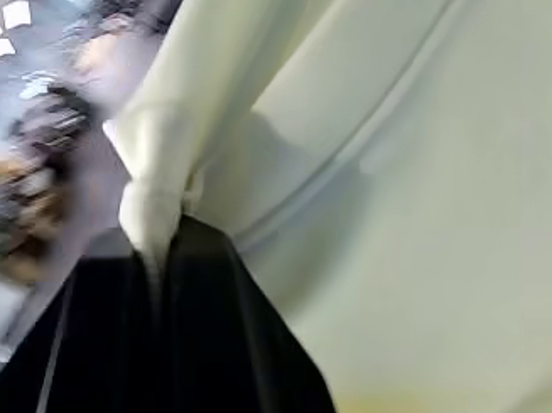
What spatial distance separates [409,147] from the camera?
0.112 meters

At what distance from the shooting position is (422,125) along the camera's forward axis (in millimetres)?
112

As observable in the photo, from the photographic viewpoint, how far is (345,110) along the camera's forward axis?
10.2 cm

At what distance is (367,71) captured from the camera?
10.4 cm

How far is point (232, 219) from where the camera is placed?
0.094m

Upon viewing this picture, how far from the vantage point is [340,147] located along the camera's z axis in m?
0.102

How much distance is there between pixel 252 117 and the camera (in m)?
0.096

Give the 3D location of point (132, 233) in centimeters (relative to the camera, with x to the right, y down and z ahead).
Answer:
(-2.2, 0.4, 7.6)

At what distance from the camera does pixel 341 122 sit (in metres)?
0.102

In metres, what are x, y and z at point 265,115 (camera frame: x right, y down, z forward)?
(-0.002, -0.017, 0.097)

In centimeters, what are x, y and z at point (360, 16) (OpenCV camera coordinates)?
(1.6, -3.6, 10.3)

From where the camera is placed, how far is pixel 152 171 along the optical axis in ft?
0.264
